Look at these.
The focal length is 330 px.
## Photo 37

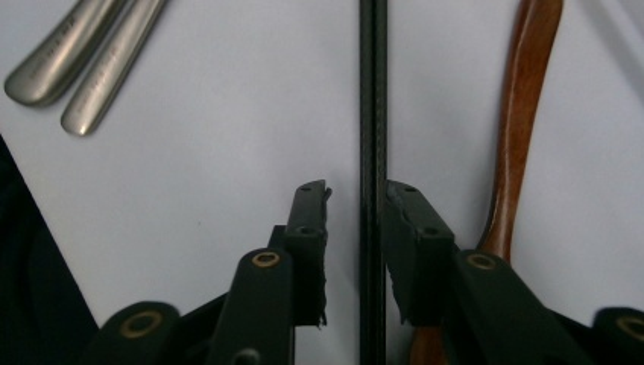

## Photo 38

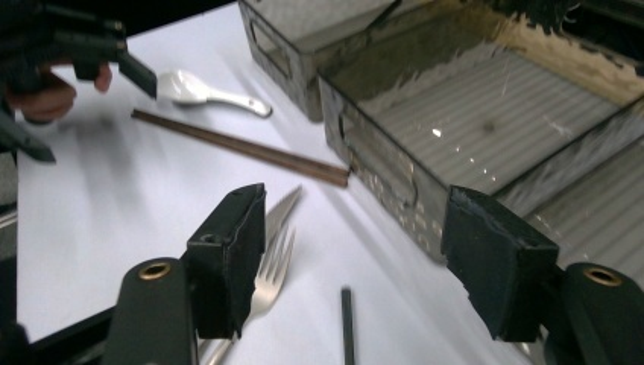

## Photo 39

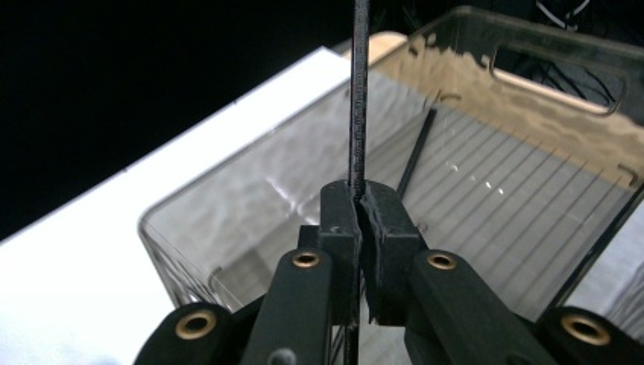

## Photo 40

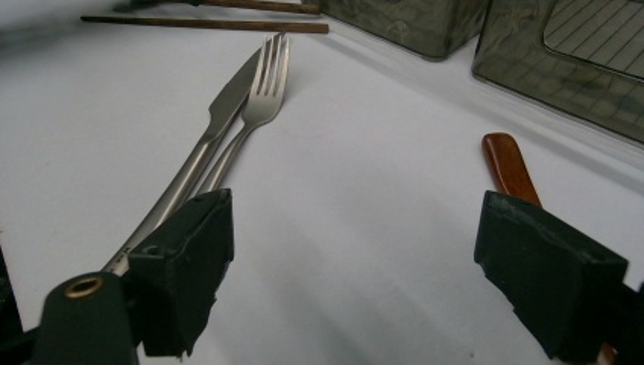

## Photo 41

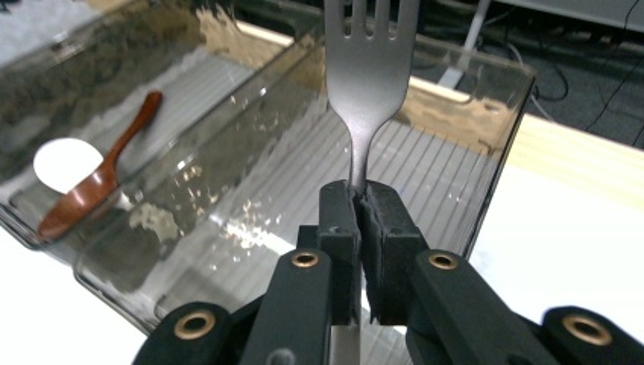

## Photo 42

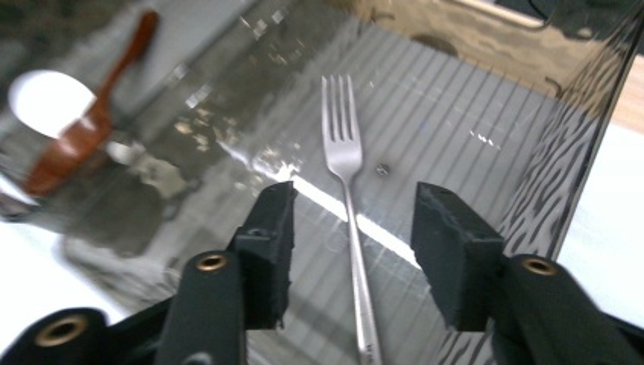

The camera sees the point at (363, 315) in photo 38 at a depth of 206 mm.
